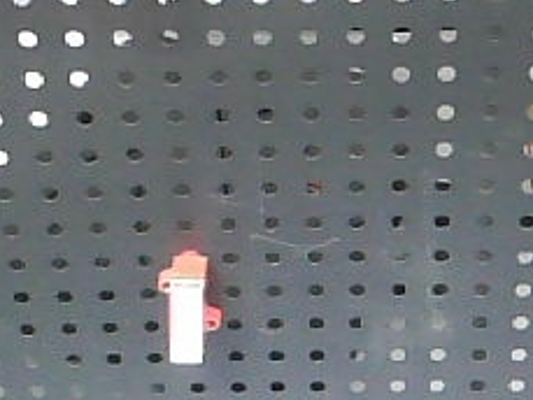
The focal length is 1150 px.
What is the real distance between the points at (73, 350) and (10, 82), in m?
0.121
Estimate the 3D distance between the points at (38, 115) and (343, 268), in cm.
12.6
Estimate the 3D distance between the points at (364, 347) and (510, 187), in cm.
9.2
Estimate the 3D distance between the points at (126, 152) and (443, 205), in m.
0.116
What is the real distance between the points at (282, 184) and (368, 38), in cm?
6.7
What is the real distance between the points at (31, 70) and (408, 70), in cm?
12.9
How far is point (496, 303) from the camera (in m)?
0.440
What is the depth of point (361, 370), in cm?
45.6
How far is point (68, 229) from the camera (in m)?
0.419
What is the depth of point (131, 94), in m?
0.396
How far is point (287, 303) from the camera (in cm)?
44.1
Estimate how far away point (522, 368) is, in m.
0.456
